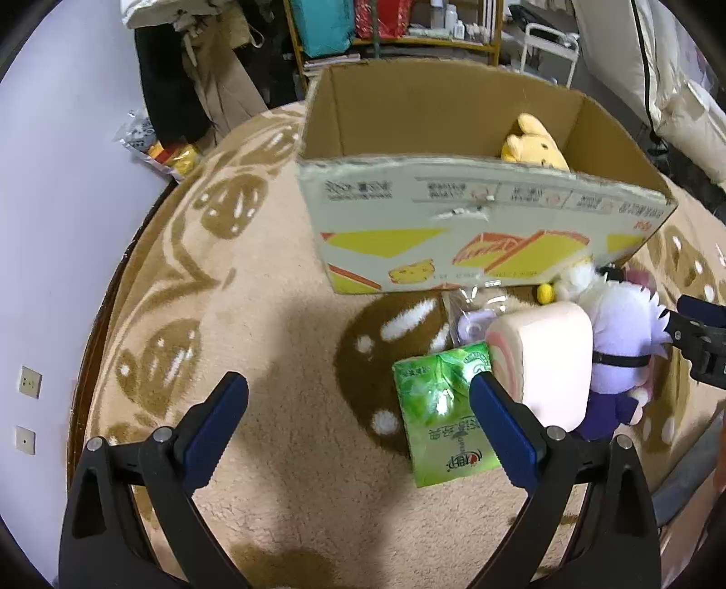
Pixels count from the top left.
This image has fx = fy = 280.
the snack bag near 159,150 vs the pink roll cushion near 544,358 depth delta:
56.8 cm
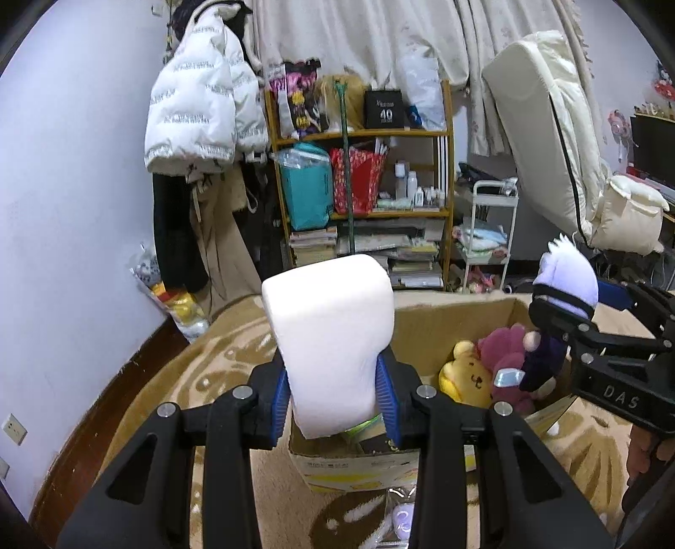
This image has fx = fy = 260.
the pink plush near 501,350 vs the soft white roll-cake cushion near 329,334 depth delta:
12.7 cm
